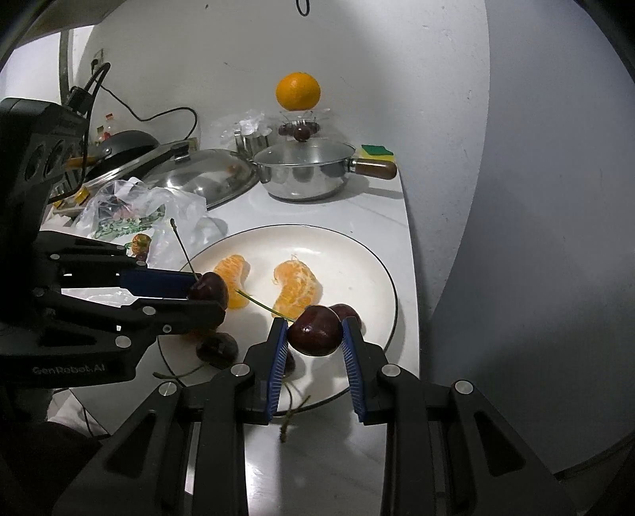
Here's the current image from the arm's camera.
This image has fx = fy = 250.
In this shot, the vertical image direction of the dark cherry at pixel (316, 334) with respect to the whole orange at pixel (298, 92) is down.
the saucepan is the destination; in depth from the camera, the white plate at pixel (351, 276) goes farther
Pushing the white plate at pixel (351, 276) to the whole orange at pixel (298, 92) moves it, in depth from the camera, farther
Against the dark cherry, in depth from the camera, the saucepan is farther.
